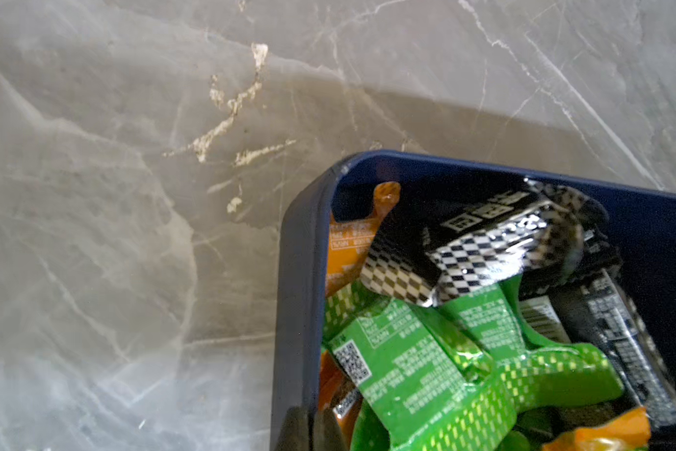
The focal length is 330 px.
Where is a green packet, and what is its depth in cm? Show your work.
Pixel: (434, 424)
Endpoints: (358, 419), (503, 386)
Apparent size = sqrt((503 - 358)^2 + (419 - 386)^2) = 149 px
Physical size ≈ 5.8 cm
Distance = focal length * physical size / apparent size = 330 * 5.8 / 149 = 12.8 cm
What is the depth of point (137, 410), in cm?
13.1
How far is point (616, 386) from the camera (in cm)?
12.9
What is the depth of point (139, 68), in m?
0.141
